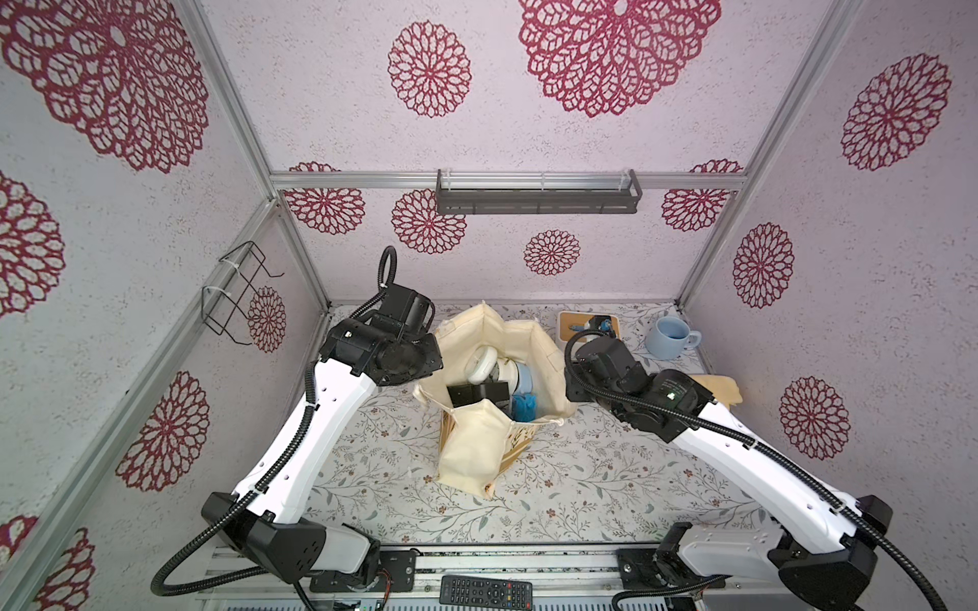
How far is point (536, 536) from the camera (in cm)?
79.7
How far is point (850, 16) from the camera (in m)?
0.692
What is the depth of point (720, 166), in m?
0.942
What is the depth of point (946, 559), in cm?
56.6
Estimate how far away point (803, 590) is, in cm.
44.4
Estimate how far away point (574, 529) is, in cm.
80.7
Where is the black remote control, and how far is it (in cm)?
(510, 594), 71.9 cm
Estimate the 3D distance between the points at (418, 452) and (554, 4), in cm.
96.2
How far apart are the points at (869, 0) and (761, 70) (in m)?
0.164
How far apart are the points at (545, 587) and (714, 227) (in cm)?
100.8
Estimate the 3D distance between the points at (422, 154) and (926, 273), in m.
0.961
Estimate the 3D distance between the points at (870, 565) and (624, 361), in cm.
30.3
